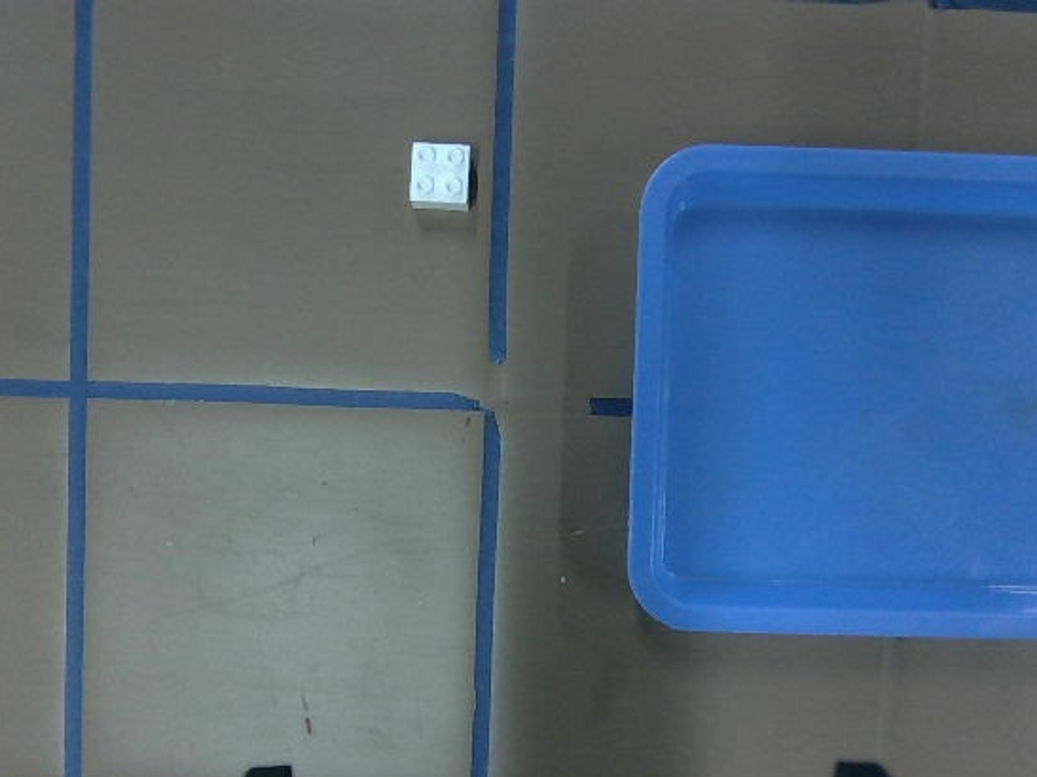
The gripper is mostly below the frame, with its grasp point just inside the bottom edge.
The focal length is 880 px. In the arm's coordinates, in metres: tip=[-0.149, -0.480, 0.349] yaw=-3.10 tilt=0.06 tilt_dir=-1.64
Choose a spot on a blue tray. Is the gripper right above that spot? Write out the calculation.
Blue tray: at (867, 379)
Spot straight below the gripper: (517, 526)
Gap right in the picture ~ 0.205 m
Gap up in the picture ~ 0.085 m
Picture right, in the arm's axes = (cos(yaw), sin(yaw)) = (cos(-3.10), sin(-3.10)) = (-0.999, -0.042)
Picture up, in the arm's axes = (-sin(yaw), cos(yaw)) = (0.042, -0.999)
Move = gap right * picture right + gap up * picture up = 0.205 * (-0.999, -0.042) + 0.085 * (0.042, -0.999) = (-0.201, -0.094) m
New position = tip + move = (-0.149, -0.480) + (-0.201, -0.094) = (-0.350, -0.574) m
Distance to move = sqrt((-0.201)**2 + (-0.094)**2) = 0.222 m
Lined up (within 0.02 m)? 0.222 >= 0.02, so no
